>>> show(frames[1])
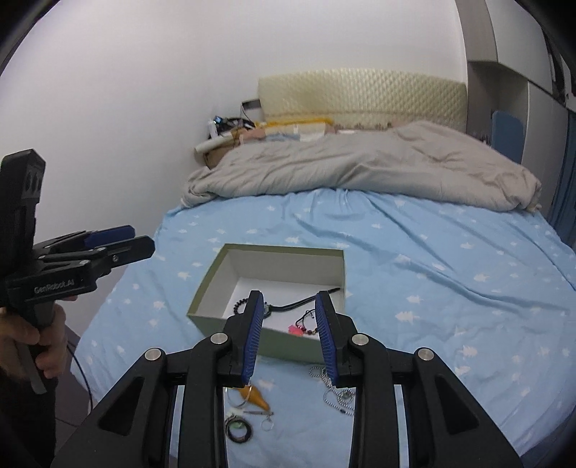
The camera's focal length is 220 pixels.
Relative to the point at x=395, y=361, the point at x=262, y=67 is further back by 1.4 m.
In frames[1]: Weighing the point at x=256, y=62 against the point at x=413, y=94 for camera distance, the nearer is the point at x=413, y=94.
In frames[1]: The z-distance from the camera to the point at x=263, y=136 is 1.4 m.
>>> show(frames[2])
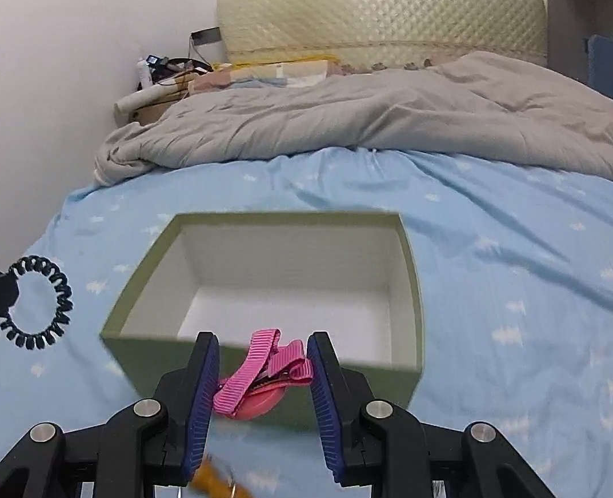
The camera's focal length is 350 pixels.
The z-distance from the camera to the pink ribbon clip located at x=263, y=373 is 0.1 m.
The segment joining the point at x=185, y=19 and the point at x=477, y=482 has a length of 2.1 m.
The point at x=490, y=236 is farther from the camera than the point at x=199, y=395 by 0.4 m.
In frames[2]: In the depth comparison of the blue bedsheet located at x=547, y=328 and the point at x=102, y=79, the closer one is the blue bedsheet located at x=547, y=328.
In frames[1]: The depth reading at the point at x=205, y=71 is 1.4 m.
